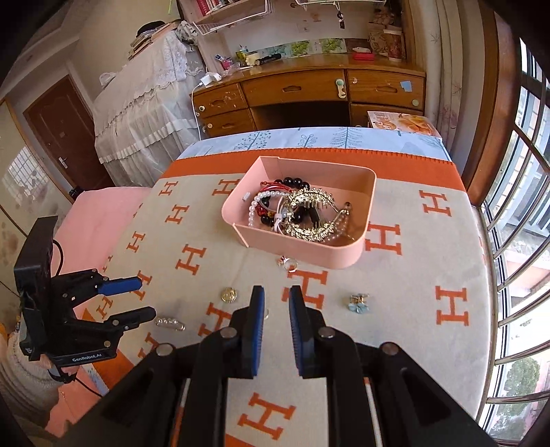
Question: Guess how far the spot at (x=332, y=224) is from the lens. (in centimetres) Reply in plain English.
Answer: From where the picture was taken, the spot at (x=332, y=224) is about 22.3 centimetres away.

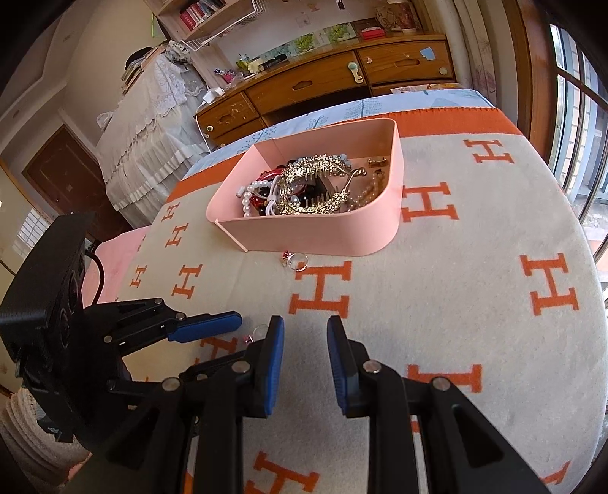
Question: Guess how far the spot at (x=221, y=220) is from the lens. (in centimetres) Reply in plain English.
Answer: From where the picture was taken, the spot at (x=221, y=220) is about 18.9 centimetres away.

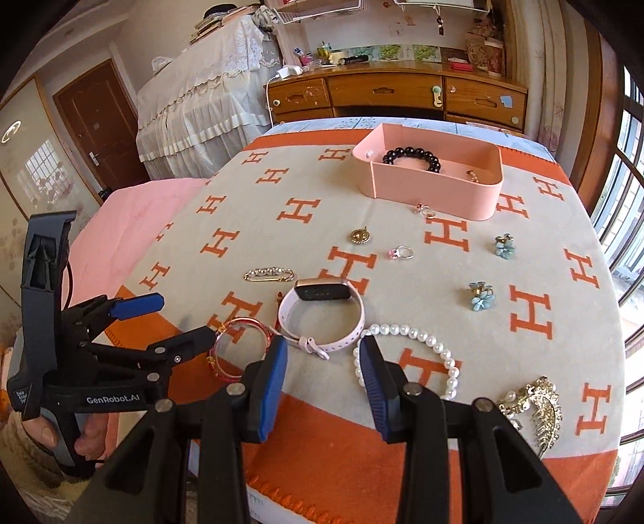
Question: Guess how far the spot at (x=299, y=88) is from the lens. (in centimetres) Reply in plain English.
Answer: From where the picture was taken, the spot at (x=299, y=88) is about 87.6 centimetres away.

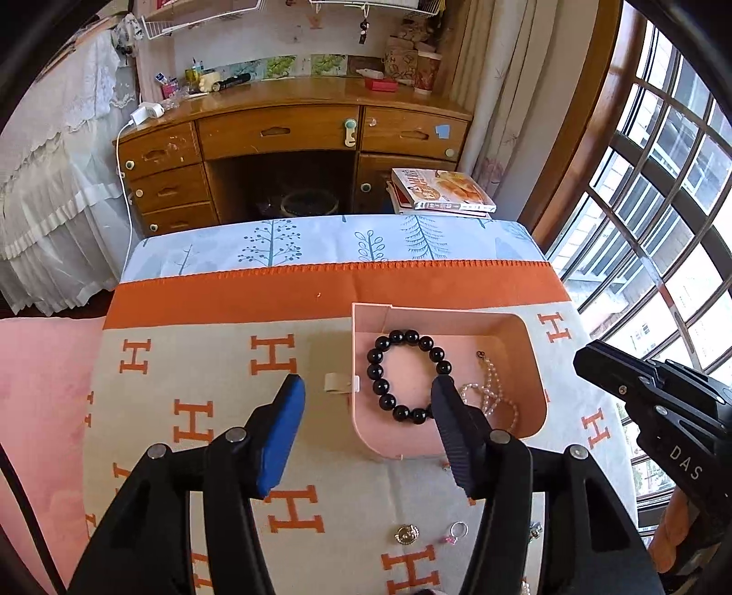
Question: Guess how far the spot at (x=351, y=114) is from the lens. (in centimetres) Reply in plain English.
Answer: From where the picture was taken, the spot at (x=351, y=114) is about 65.6 centimetres away.

